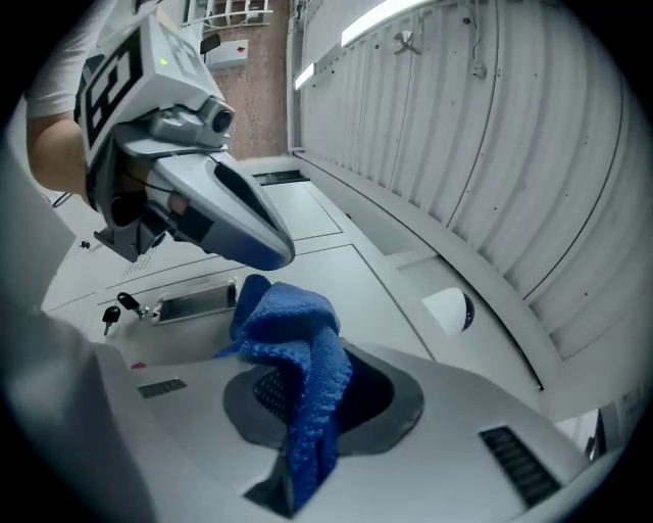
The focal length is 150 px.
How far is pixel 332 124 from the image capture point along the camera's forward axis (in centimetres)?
207.8

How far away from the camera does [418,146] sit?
3.263 ft

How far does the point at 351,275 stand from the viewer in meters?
0.17

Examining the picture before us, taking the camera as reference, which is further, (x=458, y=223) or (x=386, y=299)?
(x=458, y=223)

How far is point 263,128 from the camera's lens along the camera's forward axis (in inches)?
121.22

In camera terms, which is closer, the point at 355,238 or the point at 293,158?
the point at 355,238

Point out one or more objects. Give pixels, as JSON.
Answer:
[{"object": "cloth", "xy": [302, 347]}]

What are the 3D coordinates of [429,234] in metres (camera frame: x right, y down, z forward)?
(0.741, -0.203, 1.006)

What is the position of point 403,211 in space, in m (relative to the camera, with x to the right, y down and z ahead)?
(0.651, -0.434, 1.221)

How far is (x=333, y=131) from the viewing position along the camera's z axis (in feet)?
6.94

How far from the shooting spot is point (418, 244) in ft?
3.34

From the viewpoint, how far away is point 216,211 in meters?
0.07

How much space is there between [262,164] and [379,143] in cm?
291.3

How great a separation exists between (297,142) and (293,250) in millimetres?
4733

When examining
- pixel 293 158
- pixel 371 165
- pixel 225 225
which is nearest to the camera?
pixel 225 225

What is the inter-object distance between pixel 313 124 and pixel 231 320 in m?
4.03

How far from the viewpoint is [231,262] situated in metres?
0.17

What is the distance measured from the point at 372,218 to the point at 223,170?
148.9 cm
